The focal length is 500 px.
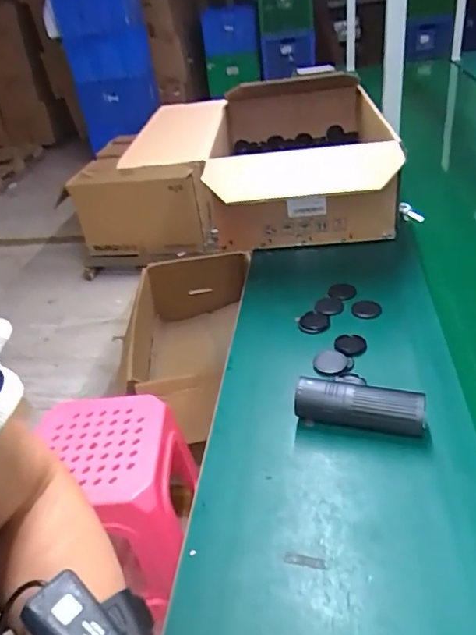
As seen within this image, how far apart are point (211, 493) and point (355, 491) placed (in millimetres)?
172

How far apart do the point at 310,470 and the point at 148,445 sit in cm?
54.8

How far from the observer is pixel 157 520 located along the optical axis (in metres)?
0.97

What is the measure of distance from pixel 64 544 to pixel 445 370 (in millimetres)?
585

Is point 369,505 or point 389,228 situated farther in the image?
point 389,228

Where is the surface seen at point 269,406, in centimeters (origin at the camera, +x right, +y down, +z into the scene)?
(4.5, 12.6, 72.0)

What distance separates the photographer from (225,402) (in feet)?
2.42

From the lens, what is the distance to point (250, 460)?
64.3cm

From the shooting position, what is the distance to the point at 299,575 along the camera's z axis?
1.730 ft

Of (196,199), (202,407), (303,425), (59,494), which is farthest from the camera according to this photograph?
(196,199)

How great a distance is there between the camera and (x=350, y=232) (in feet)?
3.55

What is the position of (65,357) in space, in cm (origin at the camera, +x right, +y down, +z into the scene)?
(-72.7, 16.6, 209.3)

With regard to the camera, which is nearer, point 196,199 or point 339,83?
point 339,83

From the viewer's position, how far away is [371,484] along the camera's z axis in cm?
60.2

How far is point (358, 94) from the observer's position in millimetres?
1363

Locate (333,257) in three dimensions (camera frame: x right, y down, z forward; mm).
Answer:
(203, -128, 1055)

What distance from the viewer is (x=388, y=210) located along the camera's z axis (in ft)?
3.40

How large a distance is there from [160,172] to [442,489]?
202.8 cm

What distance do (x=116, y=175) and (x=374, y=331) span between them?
6.780 feet

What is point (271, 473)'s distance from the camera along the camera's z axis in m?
0.62

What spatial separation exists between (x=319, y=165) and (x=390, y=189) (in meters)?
0.15

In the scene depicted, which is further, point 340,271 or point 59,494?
point 340,271

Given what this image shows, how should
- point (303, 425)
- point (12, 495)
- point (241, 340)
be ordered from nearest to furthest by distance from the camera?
1. point (12, 495)
2. point (303, 425)
3. point (241, 340)
